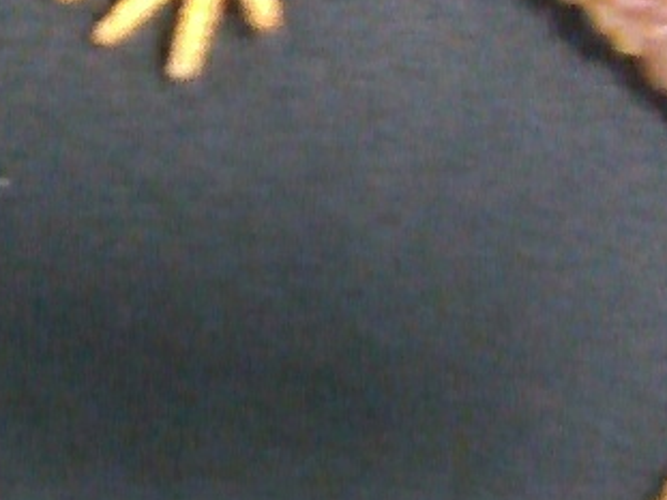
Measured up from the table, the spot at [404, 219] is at 0.0 centimeters.
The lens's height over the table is 17.6 centimeters.
